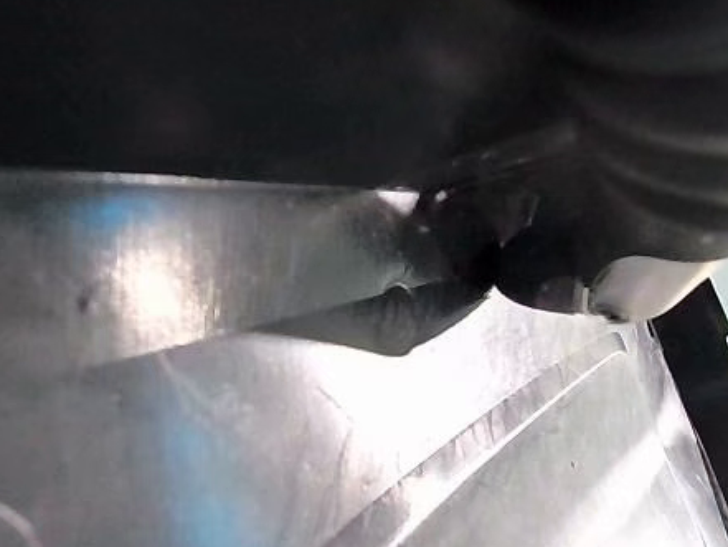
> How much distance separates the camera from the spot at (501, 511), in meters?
0.096 meters
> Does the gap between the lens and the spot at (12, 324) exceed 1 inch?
Yes
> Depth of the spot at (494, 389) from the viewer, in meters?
0.105 meters
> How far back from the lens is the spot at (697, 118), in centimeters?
4.2 centimeters
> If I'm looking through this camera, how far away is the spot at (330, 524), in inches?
2.5 inches
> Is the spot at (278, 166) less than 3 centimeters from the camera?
No
